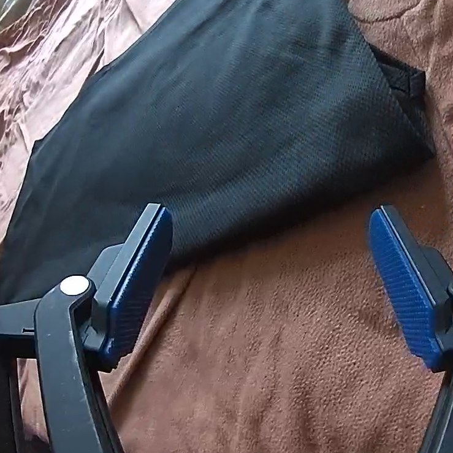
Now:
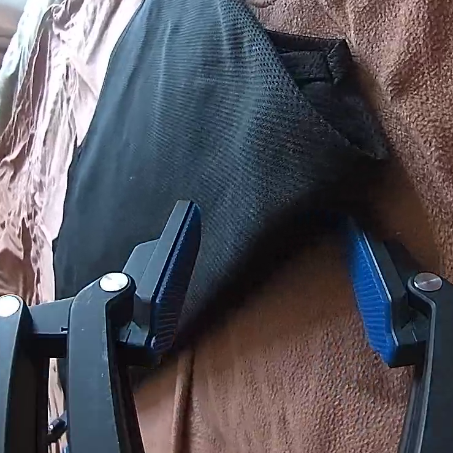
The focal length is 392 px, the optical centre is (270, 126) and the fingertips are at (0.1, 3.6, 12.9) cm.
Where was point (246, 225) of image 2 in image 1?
[315, 170]
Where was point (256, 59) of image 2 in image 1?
[357, 58]
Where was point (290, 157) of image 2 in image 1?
[371, 131]
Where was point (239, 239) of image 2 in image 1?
[303, 180]
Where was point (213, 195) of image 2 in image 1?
[277, 144]
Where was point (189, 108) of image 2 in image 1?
[269, 71]
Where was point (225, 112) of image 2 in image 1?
[309, 86]
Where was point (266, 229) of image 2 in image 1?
[334, 176]
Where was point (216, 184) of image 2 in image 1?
[284, 136]
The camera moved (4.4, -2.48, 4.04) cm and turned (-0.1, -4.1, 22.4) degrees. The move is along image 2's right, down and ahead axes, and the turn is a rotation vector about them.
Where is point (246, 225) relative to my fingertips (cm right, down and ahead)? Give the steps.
Same point in image 1: (315, 170)
Lens distortion: small
Without the rotation = (315, 170) rotated by (0.1, 4.1, -22.4) degrees = (356, 144)
Shift in x = 356 - 246 = 110 px
Pixels from centre = 356 - 270 = 86 px
Depth = (focal length * move right - pixels from centre * move ahead) / shift = (392 * 4.4 - 86 * 4.04) / 110 = (1724.8 - 347.44) / 110 = 1377.36 / 110 = 12.5 cm
Right of the camera = (x - centre x) * depth / focal length = (246 - 270) * 12.5 / 392 = -0.8 cm
Down from the camera = (y - centre y) * depth / focal length = (225 - 126) * 12.5 / 392 = 3.2 cm
From the fingertips = (right, down, depth) - fingertips = (-0.8, 3.2, 12.5) - (0.1, 3.6, 12.9) = (-0.9, -0.4, -0.4) cm
Would closing now pinch that exact spot? yes
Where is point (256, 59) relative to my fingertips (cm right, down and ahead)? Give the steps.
Same point in image 1: (357, 58)
Lens distortion: small
Without the rotation = (357, 58) rotated by (0.1, 4.1, -22.4) degrees = (353, 22)
Shift in x = 353 - 256 = 97 px
Pixels from centre = 353 - 270 = 83 px
Depth = (focal length * move right - pixels from centre * move ahead) / shift = (392 * 4.4 - 83 * 4.04) / 97 = (1724.8 - 335.32) / 97 = 1389.48 / 97 = 14.3 cm
Right of the camera = (x - centre x) * depth / focal length = (256 - 270) * 14.3 / 392 = -0.5 cm
Down from the camera = (y - centre y) * depth / focal length = (59 - 126) * 14.3 / 392 = -2.4 cm
From the fingertips = (right, down, depth) - fingertips = (-0.5, -2.4, 14.3) - (0.1, 3.6, 12.9) = (-0.6, -6.0, 1.4) cm
Would closing now pinch that exact spot? no
